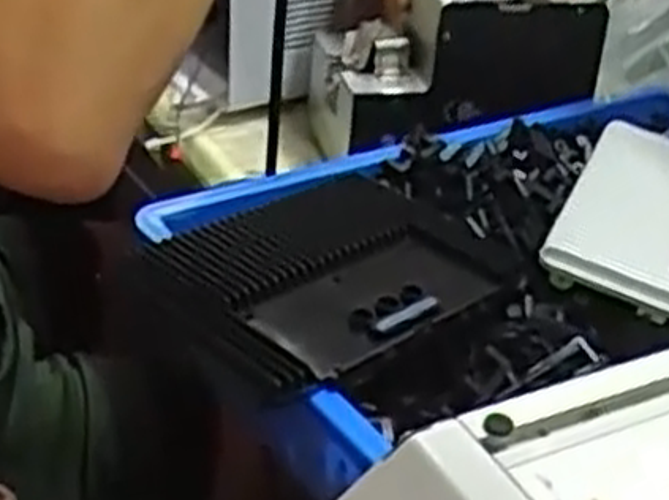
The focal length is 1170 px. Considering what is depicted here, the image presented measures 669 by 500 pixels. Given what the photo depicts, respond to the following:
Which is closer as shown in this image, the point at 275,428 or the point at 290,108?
the point at 275,428

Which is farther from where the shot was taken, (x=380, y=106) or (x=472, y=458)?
(x=380, y=106)

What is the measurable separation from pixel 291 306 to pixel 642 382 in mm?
188

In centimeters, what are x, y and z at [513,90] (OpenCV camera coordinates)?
(12.5, -11.1, 81.1)

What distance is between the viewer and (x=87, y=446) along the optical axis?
3.011ft

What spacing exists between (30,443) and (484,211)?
0.433 metres

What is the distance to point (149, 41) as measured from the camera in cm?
54.1

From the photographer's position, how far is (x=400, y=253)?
61.9 centimetres

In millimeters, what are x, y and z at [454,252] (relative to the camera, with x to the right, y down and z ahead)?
(64, 1, 619)

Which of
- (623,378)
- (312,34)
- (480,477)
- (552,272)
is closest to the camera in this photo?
(480,477)

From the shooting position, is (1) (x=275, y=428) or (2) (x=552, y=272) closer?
(1) (x=275, y=428)

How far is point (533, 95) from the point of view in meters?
0.800

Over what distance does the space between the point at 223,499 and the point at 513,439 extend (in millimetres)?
522

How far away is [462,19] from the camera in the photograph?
2.601ft

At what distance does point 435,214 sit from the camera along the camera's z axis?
0.660 metres

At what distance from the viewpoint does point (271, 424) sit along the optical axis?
21.22 inches

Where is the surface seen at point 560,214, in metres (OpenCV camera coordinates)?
(0.125, -0.020, 0.646)

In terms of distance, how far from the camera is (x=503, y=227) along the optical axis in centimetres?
64.3

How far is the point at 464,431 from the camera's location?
39.0cm

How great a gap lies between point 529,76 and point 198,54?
27.8 cm

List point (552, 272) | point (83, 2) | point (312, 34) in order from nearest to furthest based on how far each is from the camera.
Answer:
point (83, 2)
point (552, 272)
point (312, 34)

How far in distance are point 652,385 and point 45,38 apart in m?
0.310

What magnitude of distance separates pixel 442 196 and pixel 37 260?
76.9 centimetres
